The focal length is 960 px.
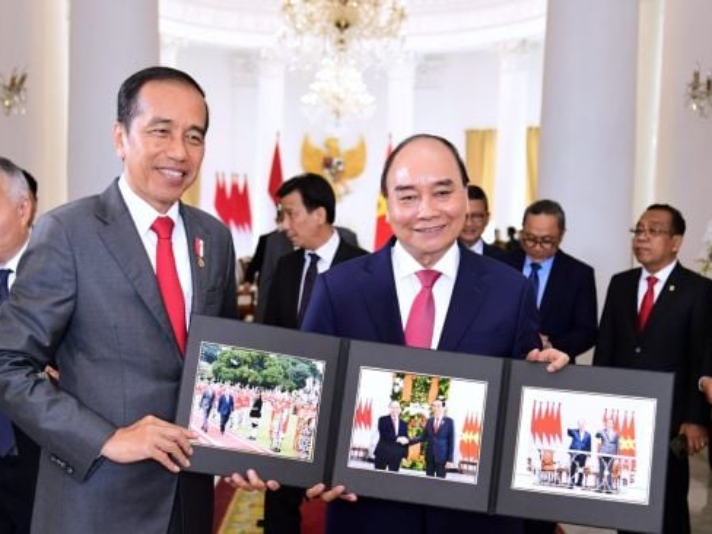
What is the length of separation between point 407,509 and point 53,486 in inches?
30.6

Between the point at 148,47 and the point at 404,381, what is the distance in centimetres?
444

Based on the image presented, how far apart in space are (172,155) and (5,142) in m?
6.15

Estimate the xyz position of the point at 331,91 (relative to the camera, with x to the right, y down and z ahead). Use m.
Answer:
(-0.38, -2.76, 14.97)

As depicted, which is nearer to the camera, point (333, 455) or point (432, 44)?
point (333, 455)

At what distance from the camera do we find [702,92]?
7517 millimetres

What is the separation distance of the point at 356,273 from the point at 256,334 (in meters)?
0.37

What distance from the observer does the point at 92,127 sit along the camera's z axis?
580cm

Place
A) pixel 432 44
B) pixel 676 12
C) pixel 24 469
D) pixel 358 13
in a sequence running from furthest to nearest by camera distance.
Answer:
pixel 432 44, pixel 358 13, pixel 676 12, pixel 24 469

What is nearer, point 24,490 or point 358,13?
point 24,490

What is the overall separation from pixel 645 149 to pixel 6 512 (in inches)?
322

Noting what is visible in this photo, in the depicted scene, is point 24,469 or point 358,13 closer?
point 24,469

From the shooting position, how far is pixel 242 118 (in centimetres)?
1873

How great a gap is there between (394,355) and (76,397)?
0.67 meters

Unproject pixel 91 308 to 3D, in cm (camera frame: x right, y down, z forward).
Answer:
(-54, 9, 195)

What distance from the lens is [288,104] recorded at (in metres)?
18.9

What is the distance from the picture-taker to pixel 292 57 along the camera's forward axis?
54.8 ft

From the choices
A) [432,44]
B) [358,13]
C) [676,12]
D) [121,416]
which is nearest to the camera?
[121,416]

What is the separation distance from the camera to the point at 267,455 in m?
1.98

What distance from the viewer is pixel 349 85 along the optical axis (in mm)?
14964

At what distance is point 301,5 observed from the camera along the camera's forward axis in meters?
13.5

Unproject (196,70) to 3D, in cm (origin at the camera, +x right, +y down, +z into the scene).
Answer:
(-305, -374, 1814)

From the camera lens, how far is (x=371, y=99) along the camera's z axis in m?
15.4
